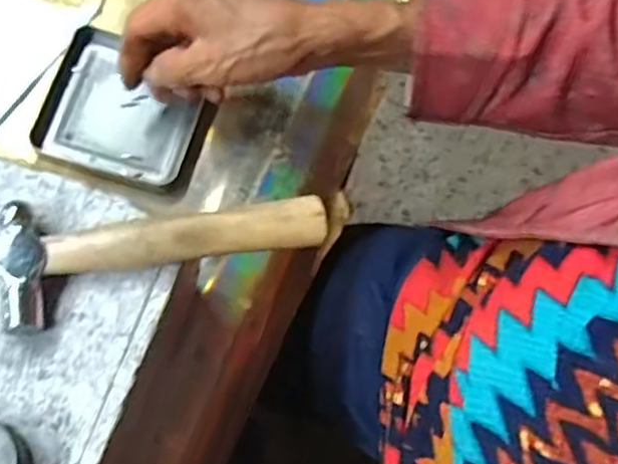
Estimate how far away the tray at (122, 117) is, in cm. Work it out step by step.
Edges: (49, 87), (202, 147)
True size ≈ 10.6 cm
Apparent size = √((202 - 49)² + (147 - 87)²) = 164 px
Focal length ≈ 680 px
Distance from the camera = focal length × true size / apparent size = 680 × 10.6 / 164 = 44.0 cm
